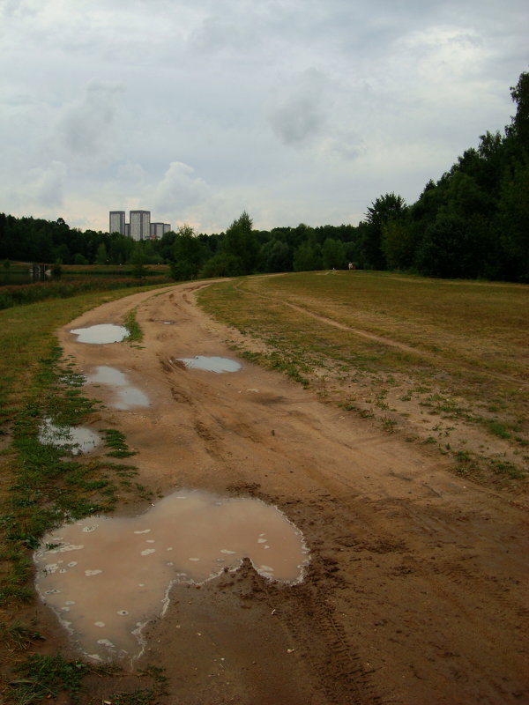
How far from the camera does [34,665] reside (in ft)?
11.4

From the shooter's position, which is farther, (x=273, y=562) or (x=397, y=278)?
(x=397, y=278)

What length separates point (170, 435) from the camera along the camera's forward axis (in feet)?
26.3

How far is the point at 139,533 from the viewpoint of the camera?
5242 millimetres

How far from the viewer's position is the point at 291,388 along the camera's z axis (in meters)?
10.6

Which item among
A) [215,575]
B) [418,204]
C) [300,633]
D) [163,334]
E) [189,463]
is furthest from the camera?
[418,204]

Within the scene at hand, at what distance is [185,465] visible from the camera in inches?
273

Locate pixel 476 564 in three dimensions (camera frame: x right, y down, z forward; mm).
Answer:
(1786, 1786, 4688)

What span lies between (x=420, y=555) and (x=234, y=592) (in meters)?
1.67

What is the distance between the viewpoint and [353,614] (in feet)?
13.3

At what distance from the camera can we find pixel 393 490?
613cm

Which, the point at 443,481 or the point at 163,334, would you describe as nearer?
the point at 443,481

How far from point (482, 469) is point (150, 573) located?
406 cm

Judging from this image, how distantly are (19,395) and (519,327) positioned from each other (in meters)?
15.2

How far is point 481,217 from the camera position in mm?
51875

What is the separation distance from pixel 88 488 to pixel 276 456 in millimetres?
2371

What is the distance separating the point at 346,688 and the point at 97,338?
14550mm

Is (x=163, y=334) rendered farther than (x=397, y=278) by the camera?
No

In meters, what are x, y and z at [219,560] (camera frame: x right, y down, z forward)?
(-0.39, 1.81, 4.84)

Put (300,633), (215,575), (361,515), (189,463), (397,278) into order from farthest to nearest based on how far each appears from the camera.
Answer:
(397,278)
(189,463)
(361,515)
(215,575)
(300,633)

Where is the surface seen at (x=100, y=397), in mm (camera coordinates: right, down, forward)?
(-2920, 811, 9938)

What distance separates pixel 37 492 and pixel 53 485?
0.25 m

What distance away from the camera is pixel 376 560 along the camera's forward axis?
478 cm
